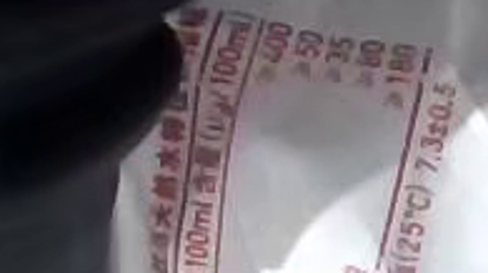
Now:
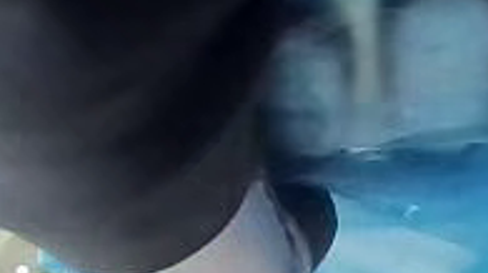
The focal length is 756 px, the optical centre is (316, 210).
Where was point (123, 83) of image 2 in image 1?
on the gripper
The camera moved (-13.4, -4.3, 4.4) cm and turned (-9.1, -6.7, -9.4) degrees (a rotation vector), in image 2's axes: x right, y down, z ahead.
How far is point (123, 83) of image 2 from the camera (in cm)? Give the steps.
Same point in image 1: it moves with the camera, so can't triangulate
Depth by eye ~ 5.2 cm
